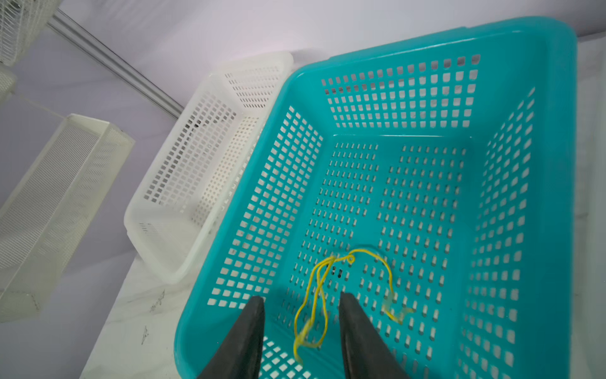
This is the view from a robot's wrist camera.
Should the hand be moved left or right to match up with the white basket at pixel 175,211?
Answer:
left
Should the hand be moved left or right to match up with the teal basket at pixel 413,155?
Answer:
right
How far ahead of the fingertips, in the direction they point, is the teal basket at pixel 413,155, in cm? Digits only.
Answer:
19.1
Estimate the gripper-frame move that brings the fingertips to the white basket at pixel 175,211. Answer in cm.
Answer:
25.9 to the left / 16.5 down / 32.1 forward
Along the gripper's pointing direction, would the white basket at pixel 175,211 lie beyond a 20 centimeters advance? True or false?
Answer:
true
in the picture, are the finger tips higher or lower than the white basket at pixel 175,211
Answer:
lower
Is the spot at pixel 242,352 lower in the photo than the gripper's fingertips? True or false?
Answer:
true
